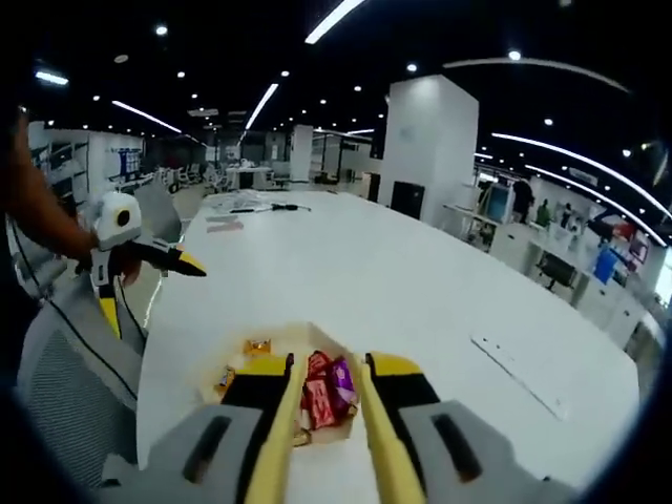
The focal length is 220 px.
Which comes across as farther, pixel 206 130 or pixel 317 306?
pixel 206 130

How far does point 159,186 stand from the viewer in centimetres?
121.1

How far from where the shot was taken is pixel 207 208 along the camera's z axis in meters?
1.046

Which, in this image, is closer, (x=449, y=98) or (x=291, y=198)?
(x=291, y=198)

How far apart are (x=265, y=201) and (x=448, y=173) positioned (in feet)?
8.293

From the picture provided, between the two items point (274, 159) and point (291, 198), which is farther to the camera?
point (274, 159)

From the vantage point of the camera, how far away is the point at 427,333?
37.8 cm

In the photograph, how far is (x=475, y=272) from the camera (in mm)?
650

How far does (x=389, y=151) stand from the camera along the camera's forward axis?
302.7cm

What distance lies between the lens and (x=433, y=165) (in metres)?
2.411

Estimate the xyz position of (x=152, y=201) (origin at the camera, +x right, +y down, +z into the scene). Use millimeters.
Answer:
(-1170, -372, 1056)

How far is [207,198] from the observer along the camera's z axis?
4.042 ft

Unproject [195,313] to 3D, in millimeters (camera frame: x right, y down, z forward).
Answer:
(-261, 106, 357)

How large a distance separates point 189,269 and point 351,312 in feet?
0.988

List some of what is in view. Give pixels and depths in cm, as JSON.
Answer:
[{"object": "tray", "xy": [275, 347], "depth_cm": 31.4}]

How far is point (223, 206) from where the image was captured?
1.039m

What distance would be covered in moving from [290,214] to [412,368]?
1033 millimetres

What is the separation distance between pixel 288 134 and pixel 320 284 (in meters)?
6.686
